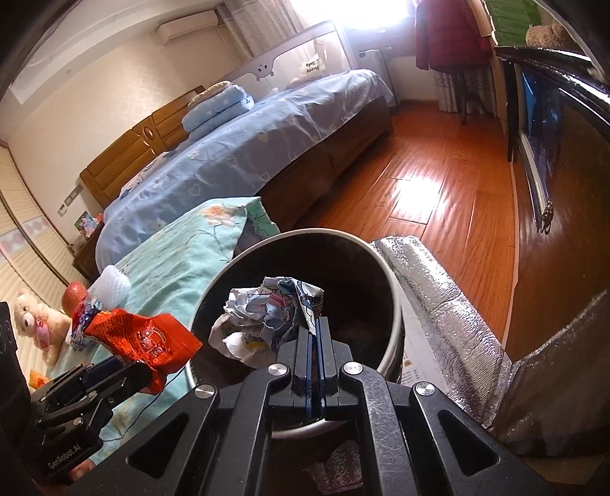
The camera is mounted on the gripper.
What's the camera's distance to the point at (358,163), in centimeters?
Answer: 116
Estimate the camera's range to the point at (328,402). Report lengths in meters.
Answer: 0.07
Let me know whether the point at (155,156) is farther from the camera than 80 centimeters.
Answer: Yes.
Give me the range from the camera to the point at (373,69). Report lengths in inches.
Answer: 43
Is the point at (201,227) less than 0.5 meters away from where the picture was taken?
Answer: Yes.
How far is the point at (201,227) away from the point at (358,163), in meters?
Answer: 1.06
